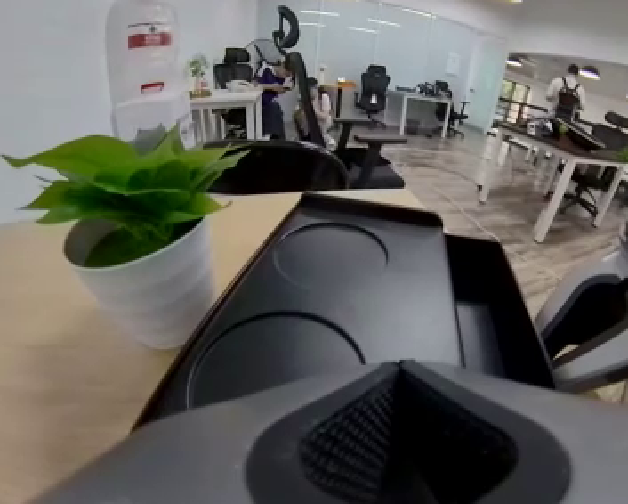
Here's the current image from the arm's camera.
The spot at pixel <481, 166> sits 3.03 m from the camera.
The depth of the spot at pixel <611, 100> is 2.08 m.
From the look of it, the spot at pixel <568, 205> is 2.02 m from the camera.
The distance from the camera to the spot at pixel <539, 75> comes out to 3.38 m.
